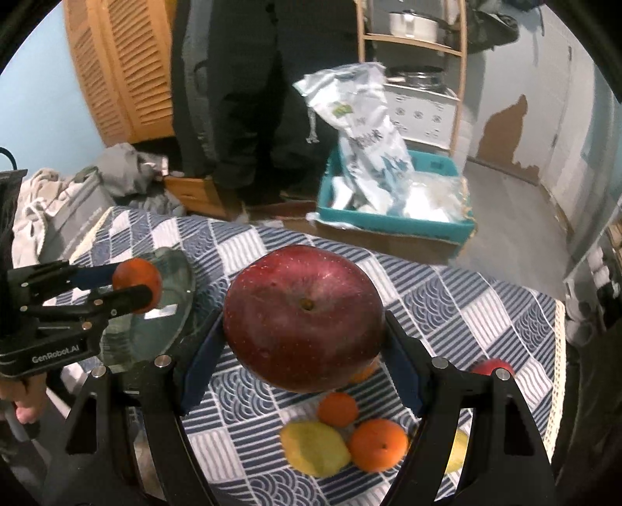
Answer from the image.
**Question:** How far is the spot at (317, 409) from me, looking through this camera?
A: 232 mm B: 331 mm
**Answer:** A

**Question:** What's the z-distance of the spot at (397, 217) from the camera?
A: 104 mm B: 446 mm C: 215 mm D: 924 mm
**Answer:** B

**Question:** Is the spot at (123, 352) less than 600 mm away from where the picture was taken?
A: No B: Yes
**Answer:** B

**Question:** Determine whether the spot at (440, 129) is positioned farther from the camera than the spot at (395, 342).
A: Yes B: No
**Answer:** A

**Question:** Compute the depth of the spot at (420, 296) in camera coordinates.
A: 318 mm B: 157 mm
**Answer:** A

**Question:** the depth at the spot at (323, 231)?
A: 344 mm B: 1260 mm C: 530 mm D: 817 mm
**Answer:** C

